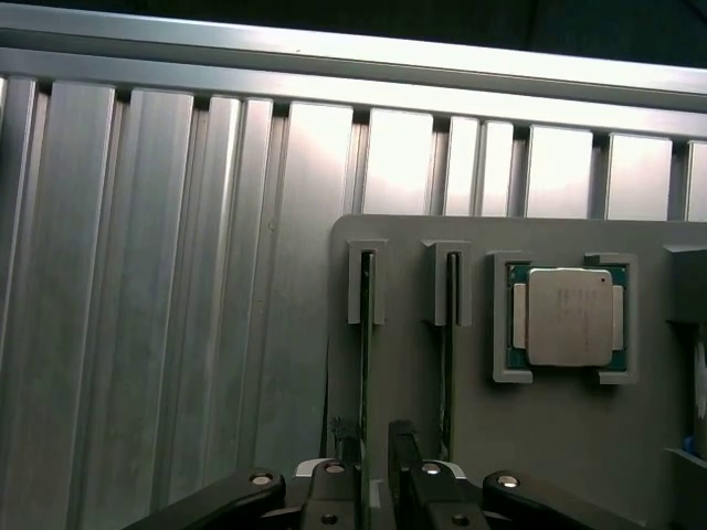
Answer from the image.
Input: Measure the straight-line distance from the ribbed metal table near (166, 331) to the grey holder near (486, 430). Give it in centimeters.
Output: 16.1cm
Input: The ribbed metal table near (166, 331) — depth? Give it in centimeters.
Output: 21.4cm
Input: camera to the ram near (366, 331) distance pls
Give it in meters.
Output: 0.183m
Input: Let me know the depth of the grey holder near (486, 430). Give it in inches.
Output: 7.9in
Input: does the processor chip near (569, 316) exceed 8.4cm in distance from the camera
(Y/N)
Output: Y
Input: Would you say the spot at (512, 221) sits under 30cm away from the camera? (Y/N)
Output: Y
